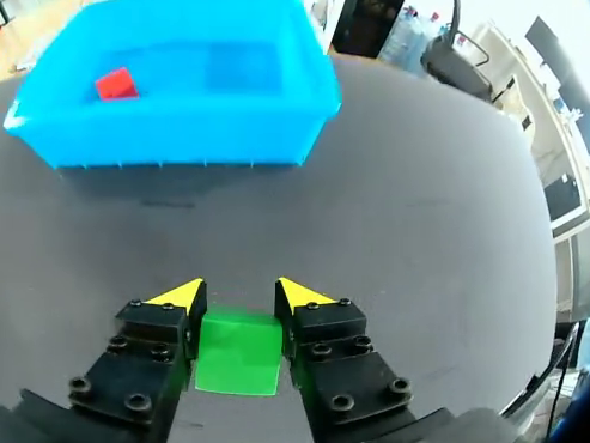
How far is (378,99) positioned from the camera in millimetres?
236

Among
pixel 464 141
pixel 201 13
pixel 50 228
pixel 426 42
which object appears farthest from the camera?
pixel 426 42

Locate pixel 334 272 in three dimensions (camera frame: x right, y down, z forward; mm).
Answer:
(28, 36, 174)

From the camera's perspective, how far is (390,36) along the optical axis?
4.002 ft

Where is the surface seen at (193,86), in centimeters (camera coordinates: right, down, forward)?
(-8.7, -11.9, 18.8)

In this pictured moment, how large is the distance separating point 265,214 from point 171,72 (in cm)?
16.4

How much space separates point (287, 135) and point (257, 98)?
0.037m

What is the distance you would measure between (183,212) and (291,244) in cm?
7.7

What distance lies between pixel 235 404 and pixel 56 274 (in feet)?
0.520

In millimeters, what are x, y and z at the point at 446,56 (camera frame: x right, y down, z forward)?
(783, -737, 865)

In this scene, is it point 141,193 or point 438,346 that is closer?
point 141,193

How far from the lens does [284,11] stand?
181mm

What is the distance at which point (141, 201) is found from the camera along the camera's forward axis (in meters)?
0.155

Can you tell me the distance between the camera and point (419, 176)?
0.218 meters

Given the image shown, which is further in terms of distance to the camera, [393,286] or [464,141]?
[464,141]

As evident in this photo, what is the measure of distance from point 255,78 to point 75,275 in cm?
22.7

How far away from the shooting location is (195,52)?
200 mm

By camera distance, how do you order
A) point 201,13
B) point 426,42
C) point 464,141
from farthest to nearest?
point 426,42
point 464,141
point 201,13

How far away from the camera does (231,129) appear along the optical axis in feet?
0.446

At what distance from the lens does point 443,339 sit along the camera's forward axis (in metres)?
0.180

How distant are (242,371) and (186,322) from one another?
0.030 m

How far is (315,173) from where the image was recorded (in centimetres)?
19.2

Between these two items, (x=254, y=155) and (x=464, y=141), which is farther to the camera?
(x=464, y=141)
